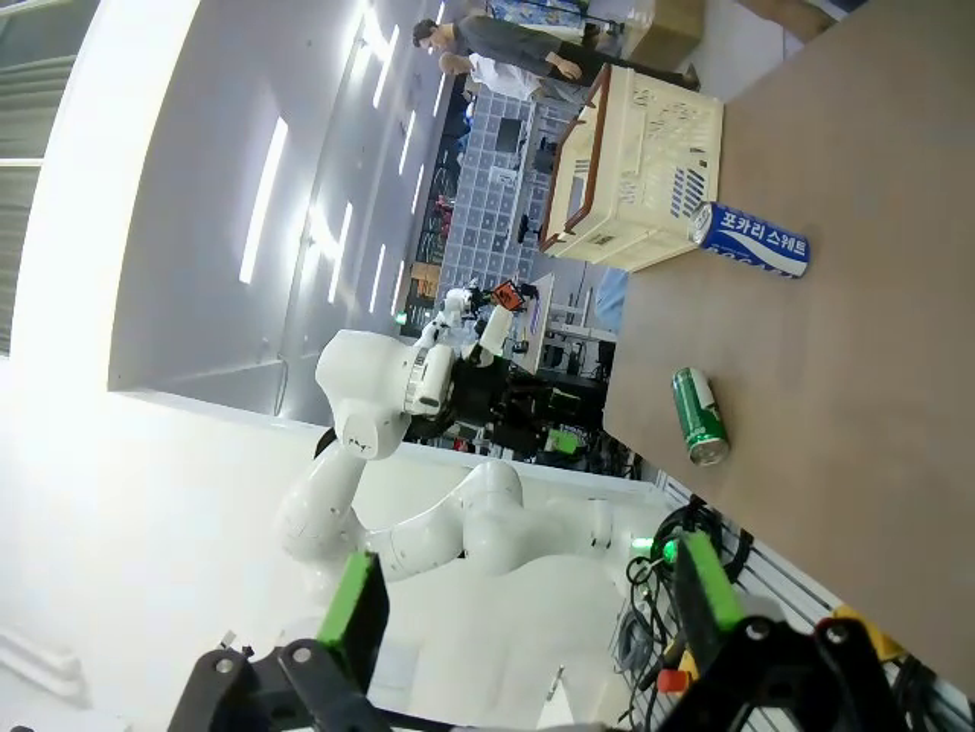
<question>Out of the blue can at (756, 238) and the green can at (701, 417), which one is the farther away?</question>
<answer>green can</answer>
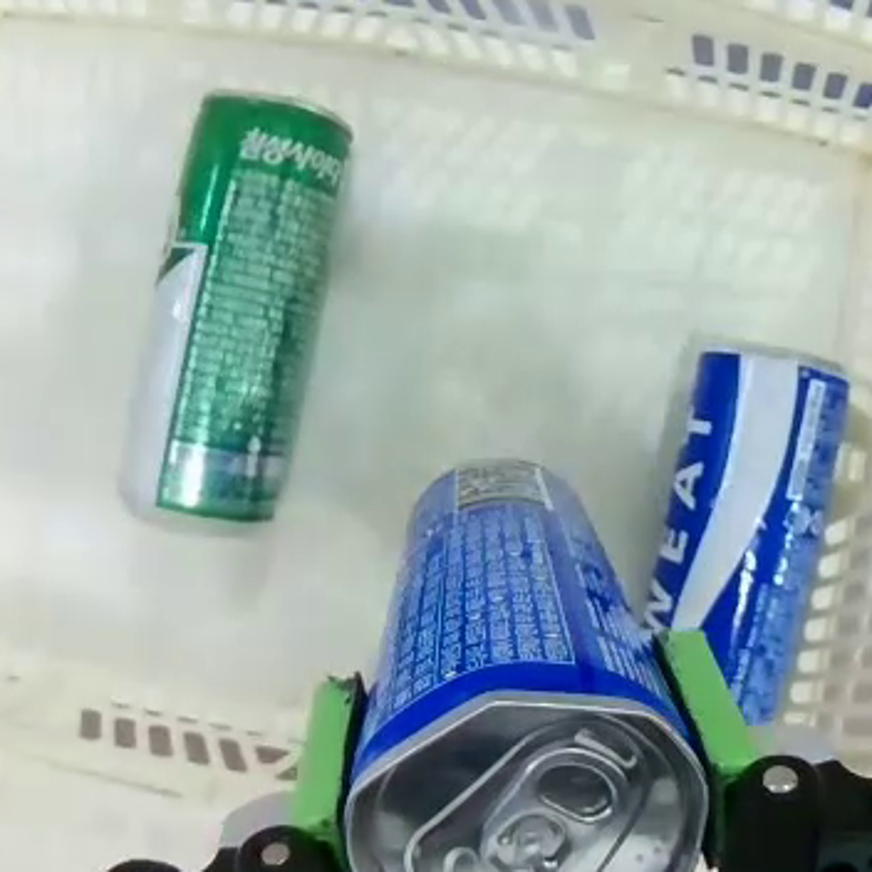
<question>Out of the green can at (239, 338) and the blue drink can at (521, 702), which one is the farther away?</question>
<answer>green can</answer>
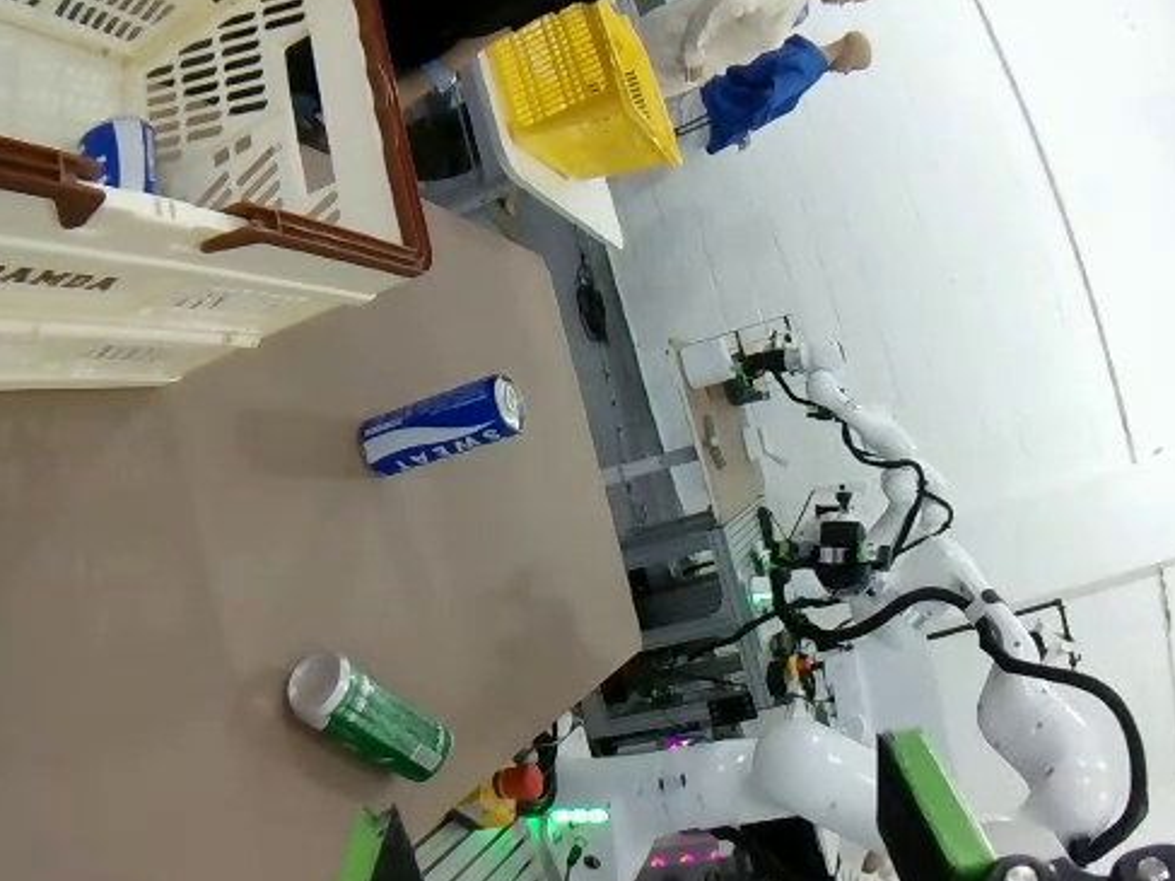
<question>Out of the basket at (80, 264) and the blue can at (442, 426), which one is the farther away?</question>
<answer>blue can</answer>
